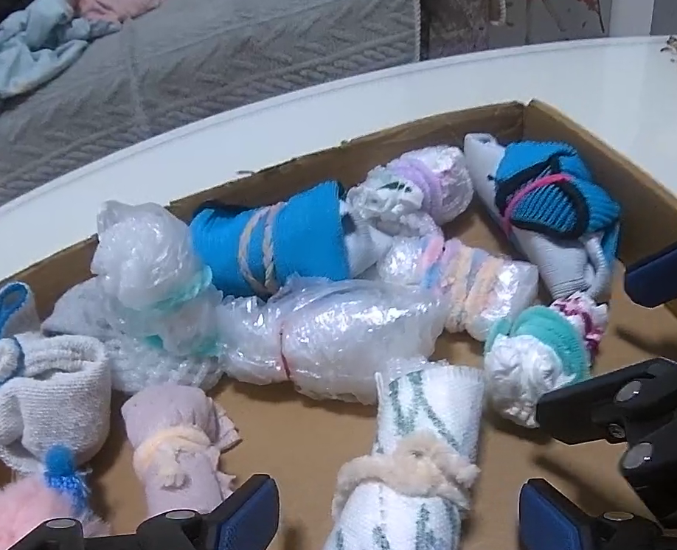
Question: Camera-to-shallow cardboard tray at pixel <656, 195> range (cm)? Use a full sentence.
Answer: From the lens, the shallow cardboard tray at pixel <656, 195> is about 19.7 centimetres away.

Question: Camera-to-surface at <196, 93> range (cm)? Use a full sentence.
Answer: From the lens, the surface at <196, 93> is about 96.1 centimetres away.

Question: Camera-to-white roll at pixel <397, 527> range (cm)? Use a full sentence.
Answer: From the lens, the white roll at pixel <397, 527> is about 13.0 centimetres away.

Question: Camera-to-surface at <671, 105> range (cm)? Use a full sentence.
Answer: From the lens, the surface at <671, 105> is about 35.3 centimetres away.

